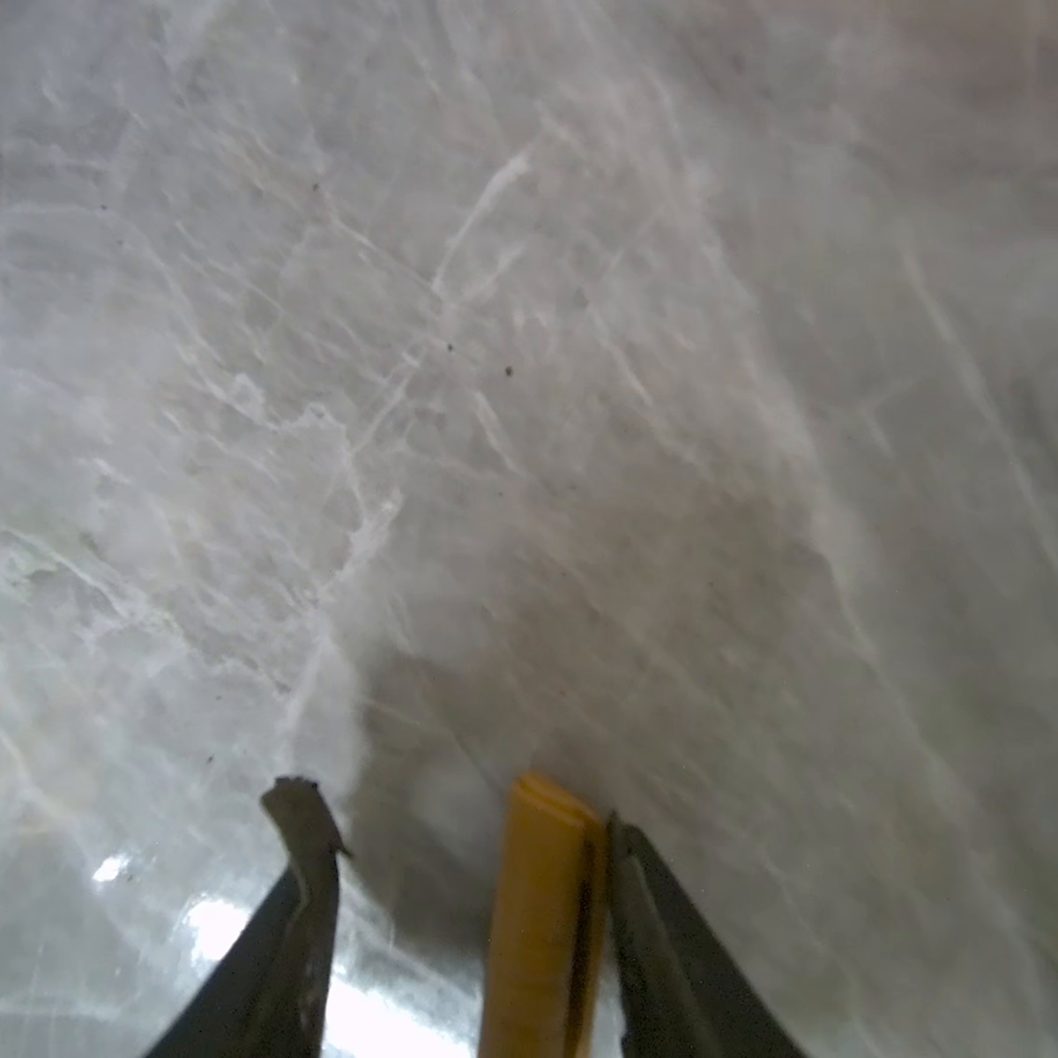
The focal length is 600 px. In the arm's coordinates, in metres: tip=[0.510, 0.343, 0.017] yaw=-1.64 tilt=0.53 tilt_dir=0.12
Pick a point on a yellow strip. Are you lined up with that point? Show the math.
Yellow strip: pixel (539, 914)
Going straight down, the gripper lands at: (467, 846)
Gap right in the image ≈ 0.012 m
Gap up in the image ≈ -0.007 m
Image right, in the arm's axes = (cos(yaw), sin(yaw)) = (cos(-1.64), sin(-1.64)) = (-0.069, -0.998)
Image up, in the arm's axes = (-sin(yaw), cos(yaw)) = (0.998, -0.069)
Move = gap right × image right + gap up × image up = 0.012 × (-0.069, -0.998) + (-0.007) × (0.998, -0.069) = (-0.008, -0.011) m
Goal = tip + move = (0.510, 0.343) + (-0.008, -0.011) = (0.502, 0.332) m
Length of the move = √((-0.008)² + (-0.011)²) = 0.014 m
Lined up (within 0.02 m)? 0.014 < 0.02, so yes
